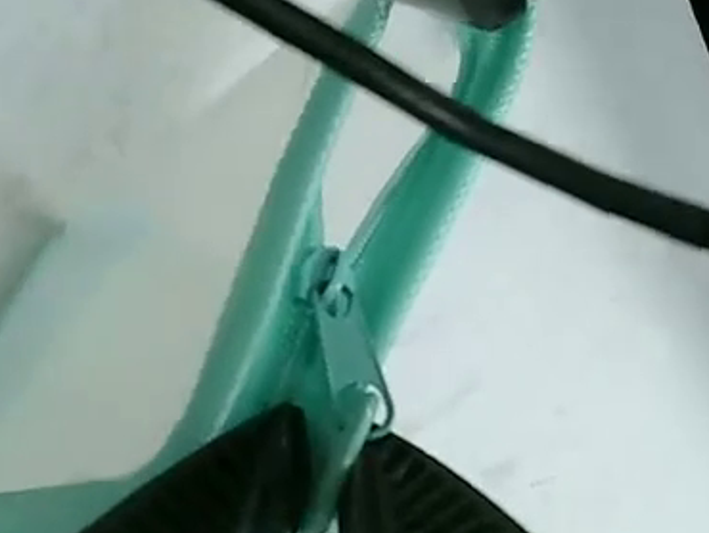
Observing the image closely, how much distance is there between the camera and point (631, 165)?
0.422 meters

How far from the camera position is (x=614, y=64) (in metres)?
0.428

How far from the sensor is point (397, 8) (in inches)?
15.00

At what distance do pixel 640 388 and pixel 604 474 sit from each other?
45 millimetres

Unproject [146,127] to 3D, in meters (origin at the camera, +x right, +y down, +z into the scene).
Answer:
(-0.078, -0.052, 0.325)

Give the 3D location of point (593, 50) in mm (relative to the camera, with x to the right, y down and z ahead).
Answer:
(116, -104, 424)

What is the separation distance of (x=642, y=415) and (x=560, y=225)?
0.096 m

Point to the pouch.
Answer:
(242, 340)

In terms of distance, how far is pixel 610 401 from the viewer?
15.51 inches

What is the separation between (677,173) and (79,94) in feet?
0.938

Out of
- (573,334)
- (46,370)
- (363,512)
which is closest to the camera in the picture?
(363,512)

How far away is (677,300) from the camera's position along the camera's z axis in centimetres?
42.0

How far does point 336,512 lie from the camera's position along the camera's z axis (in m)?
0.128

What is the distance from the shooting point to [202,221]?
12.88 inches

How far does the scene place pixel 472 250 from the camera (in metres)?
0.377

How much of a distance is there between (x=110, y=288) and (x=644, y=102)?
0.277 meters

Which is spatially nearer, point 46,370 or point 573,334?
point 46,370

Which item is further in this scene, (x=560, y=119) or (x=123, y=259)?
(x=560, y=119)
